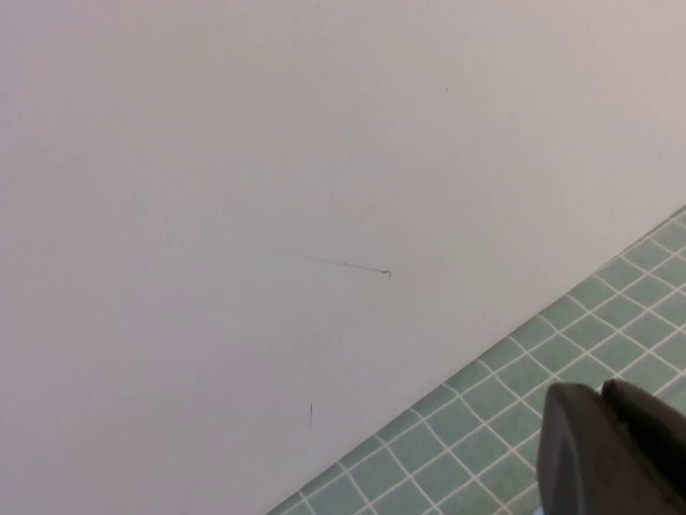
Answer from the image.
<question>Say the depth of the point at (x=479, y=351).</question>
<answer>The distance from the camera to the point at (x=479, y=351) is 22.4in.</answer>
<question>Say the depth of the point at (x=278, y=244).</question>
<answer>The distance from the camera to the point at (x=278, y=244) is 15.1in.</answer>
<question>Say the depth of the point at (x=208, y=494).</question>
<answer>The distance from the camera to the point at (x=208, y=494) is 17.7in.</answer>
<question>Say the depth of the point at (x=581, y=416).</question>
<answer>The distance from the camera to the point at (x=581, y=416) is 3.8in.</answer>
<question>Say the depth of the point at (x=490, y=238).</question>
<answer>The distance from the camera to the point at (x=490, y=238) is 19.6in.</answer>
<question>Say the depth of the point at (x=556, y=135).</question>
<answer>The distance from the camera to the point at (x=556, y=135) is 19.1in.</answer>
